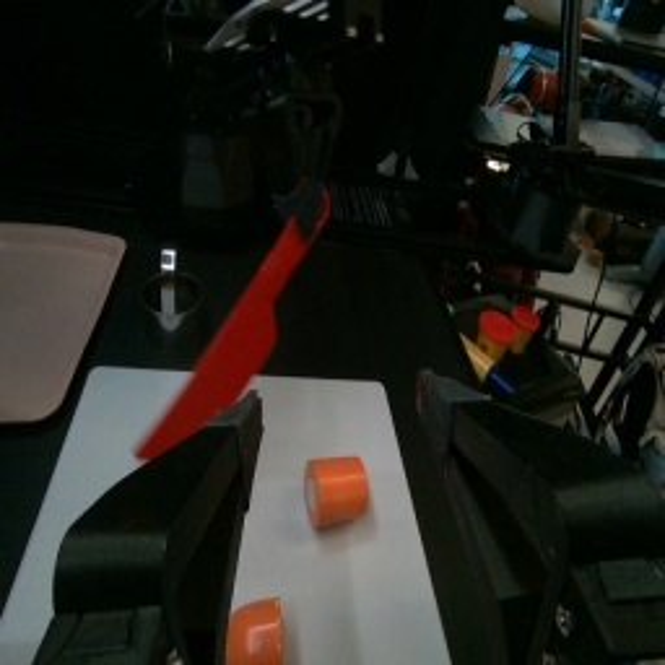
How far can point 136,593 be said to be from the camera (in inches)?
2.70

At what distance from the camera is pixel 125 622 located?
0.069 metres

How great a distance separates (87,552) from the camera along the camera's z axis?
70 millimetres

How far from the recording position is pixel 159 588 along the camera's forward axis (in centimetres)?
6.8

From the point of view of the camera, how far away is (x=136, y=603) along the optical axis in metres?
0.069

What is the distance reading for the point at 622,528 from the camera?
72 millimetres

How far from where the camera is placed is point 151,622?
0.224 ft
